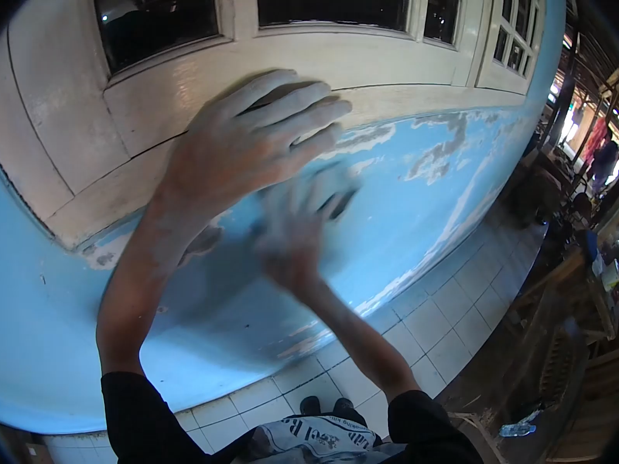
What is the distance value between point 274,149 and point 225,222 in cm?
12.0

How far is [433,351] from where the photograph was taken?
51.64 inches

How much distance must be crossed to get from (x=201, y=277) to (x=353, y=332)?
231 millimetres

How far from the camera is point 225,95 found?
0.452 feet

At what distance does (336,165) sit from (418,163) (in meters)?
0.188

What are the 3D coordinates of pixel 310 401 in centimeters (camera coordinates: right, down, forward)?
(1.4, 99.8, 114.2)

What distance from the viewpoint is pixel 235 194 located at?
0.161 meters

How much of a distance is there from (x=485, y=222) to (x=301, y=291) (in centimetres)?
255.6

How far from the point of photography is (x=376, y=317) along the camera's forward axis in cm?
145.2

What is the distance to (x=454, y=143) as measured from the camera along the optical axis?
39.5 cm

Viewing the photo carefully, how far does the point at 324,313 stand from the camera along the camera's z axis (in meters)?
0.325

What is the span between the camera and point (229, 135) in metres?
0.139

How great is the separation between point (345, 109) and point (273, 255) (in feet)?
0.562

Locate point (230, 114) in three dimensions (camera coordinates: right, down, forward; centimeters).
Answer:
(-5.1, -7.8, 13.7)

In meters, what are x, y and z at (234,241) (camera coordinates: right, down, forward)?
(-0.084, 0.010, 0.259)

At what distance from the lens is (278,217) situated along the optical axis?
247mm

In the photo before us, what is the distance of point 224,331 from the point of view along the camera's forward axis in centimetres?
44.0
